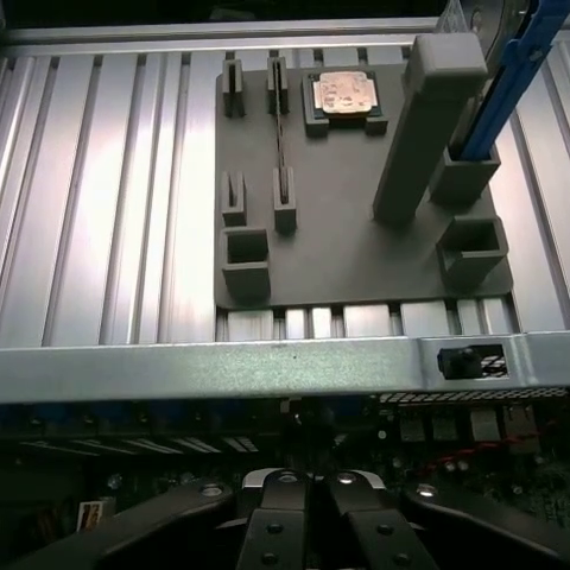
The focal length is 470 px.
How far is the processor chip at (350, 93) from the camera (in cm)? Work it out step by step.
Physical size ≈ 5.1 cm
Endpoints: (314, 93), (375, 93)
Apparent size = 375 − 314 = 61 px
Depth = focal length × physical size ÷ apparent size = 470 × 5.1 ÷ 61 = 39.3 cm
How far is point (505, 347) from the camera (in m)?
0.139
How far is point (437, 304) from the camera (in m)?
0.327
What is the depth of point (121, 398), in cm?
13.4
